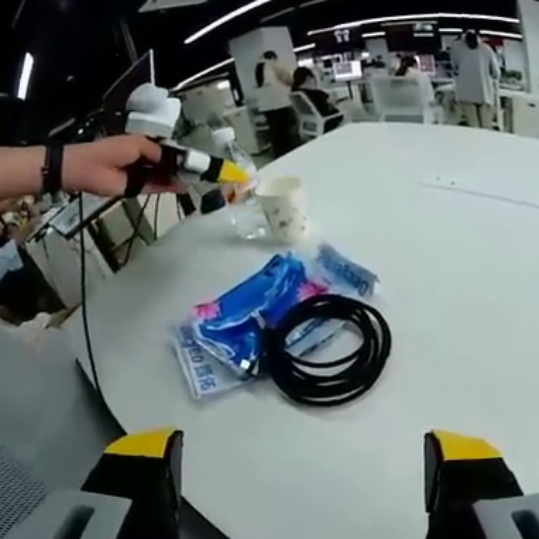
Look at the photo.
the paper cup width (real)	5.5 centimeters
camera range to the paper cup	38.4 centimeters
